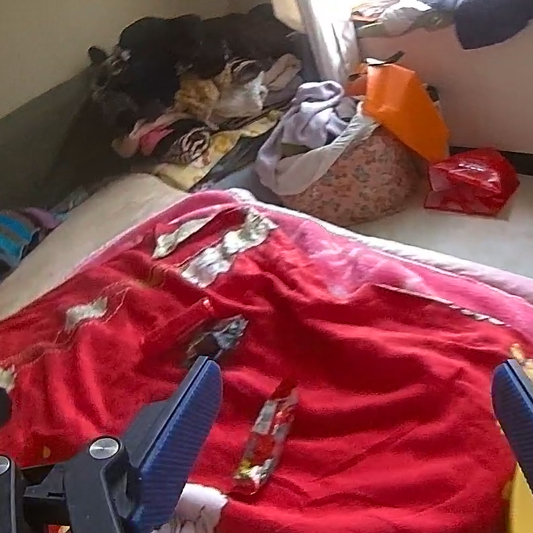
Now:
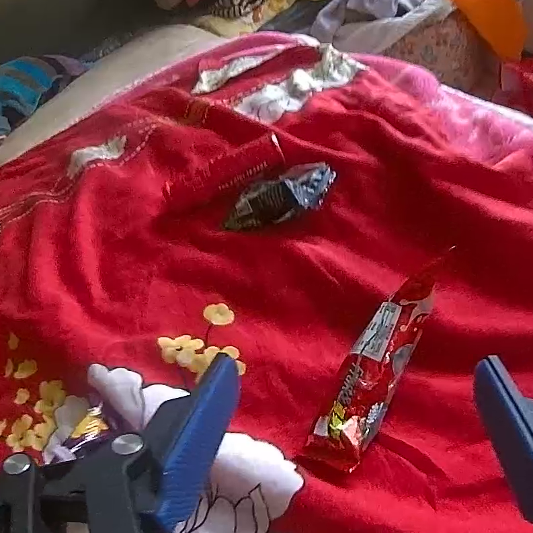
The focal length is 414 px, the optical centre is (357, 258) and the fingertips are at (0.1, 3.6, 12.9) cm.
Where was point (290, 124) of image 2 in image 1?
[220, 285]
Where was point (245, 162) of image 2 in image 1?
[191, 320]
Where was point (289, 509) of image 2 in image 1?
[220, 519]
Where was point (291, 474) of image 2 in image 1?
[222, 500]
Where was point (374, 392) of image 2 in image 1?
[266, 452]
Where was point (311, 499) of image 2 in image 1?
[231, 511]
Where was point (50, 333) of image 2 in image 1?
[75, 443]
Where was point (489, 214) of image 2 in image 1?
[335, 336]
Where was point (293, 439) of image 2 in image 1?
[227, 484]
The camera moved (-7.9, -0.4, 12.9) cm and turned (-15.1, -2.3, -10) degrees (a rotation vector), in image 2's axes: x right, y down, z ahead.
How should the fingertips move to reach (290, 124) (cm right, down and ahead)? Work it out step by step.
Same point in image 1: (220, 285)
Lens distortion: too large to triangulate
Estimated depth ≈ 34.2 cm
Right of the camera ≈ -5.8 cm
Down from the camera ≈ -11.6 cm
From the fingertips = (right, down, depth) − fingertips = (-5.8, -11.6, 34.2) − (0.1, 3.6, 12.9) = (-5.9, -15.2, 21.3) cm
Between the fingers? no
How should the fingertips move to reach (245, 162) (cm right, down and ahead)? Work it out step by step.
Same point in image 1: (191, 320)
Lens distortion: too large to triangulate
Estimated depth ≈ 28.0 cm
Right of the camera ≈ -7.9 cm
Down from the camera ≈ -6.7 cm
From the fingertips = (right, down, depth) − fingertips = (-7.9, -6.7, 28.0) − (0.1, 3.6, 12.9) = (-8.0, -10.3, 15.1) cm
Between the fingers? no
